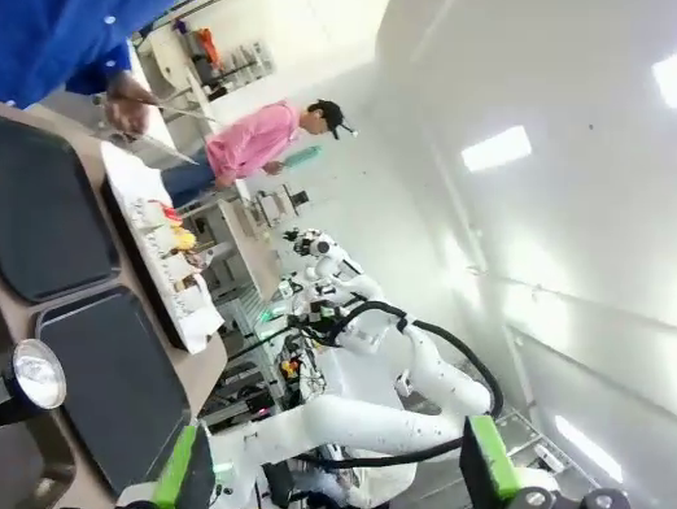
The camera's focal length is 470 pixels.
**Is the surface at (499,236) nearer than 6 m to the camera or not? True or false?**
True.

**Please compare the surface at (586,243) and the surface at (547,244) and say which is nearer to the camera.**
The surface at (586,243).

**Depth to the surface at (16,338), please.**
0.41 m.

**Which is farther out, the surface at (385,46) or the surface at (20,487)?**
The surface at (385,46).

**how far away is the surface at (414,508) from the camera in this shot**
3.25 m.

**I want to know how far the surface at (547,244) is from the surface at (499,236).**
0.67 m.

